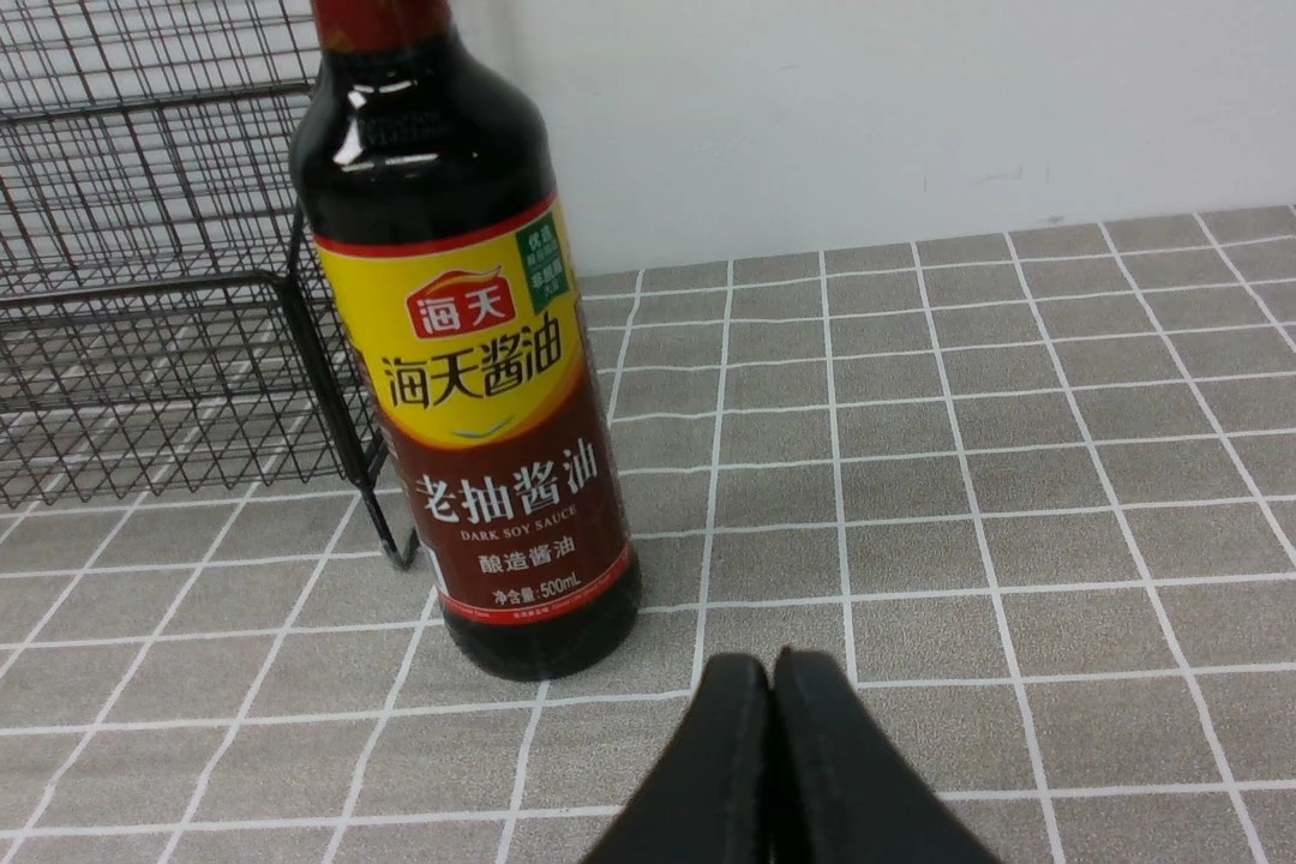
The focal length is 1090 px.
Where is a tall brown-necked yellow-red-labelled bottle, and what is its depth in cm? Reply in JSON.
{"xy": [420, 163], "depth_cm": 23.9}
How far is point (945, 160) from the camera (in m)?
0.547
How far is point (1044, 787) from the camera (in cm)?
29.0
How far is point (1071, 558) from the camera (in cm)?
36.3
